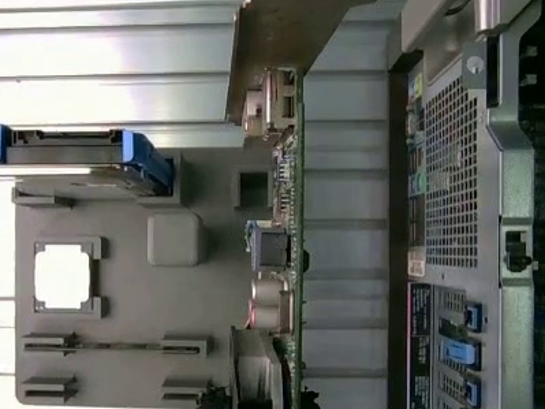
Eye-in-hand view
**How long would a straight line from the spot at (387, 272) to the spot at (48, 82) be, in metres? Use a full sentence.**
The vector from the spot at (387, 272) to the spot at (48, 82) has a length of 0.317 metres.

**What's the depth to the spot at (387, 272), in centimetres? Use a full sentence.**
The z-distance from the camera to the spot at (387, 272) is 43.3 centimetres.

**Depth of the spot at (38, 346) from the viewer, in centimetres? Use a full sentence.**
Along the camera's viewing axis, the spot at (38, 346) is 38.9 centimetres out.

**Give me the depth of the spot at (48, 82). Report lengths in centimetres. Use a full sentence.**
The camera is separated from the spot at (48, 82) by 44.1 centimetres.

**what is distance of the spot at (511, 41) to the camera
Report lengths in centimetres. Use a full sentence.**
Looking through the camera, the spot at (511, 41) is about 29.4 centimetres away.

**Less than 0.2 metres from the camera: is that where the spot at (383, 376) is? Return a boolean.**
False

